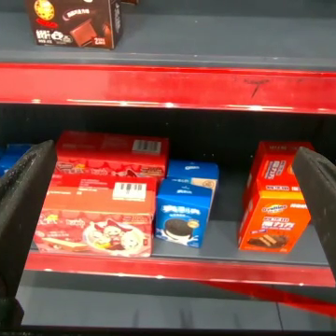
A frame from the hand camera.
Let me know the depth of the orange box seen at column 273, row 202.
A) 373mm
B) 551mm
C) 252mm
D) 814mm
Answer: B) 551mm
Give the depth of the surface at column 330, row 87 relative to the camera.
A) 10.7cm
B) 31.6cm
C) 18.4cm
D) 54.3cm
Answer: B) 31.6cm
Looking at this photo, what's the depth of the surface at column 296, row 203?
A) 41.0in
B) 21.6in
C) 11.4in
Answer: B) 21.6in
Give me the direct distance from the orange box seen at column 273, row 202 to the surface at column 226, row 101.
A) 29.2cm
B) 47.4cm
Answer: A) 29.2cm
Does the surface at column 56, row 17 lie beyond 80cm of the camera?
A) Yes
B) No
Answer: B) No
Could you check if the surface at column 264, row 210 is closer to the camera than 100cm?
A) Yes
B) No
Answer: A) Yes
